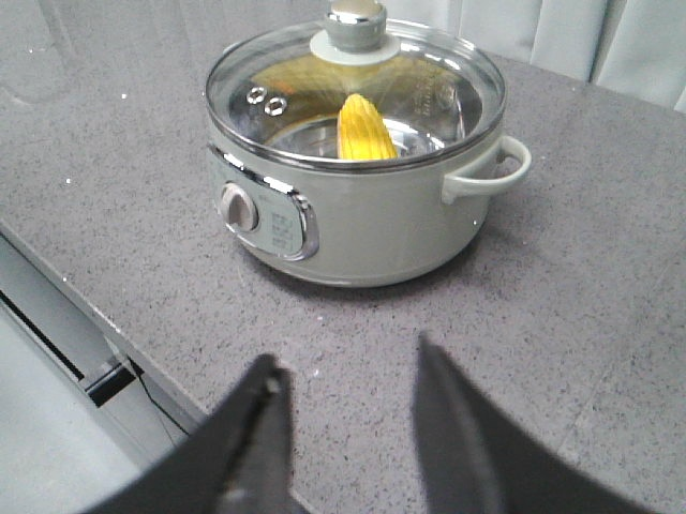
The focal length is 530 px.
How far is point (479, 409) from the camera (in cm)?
8.6
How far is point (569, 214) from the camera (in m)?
0.516
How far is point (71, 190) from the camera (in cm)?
54.8
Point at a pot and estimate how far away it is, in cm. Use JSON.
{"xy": [329, 220], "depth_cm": 36.7}
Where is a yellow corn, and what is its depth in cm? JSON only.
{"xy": [362, 133], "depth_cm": 44.8}
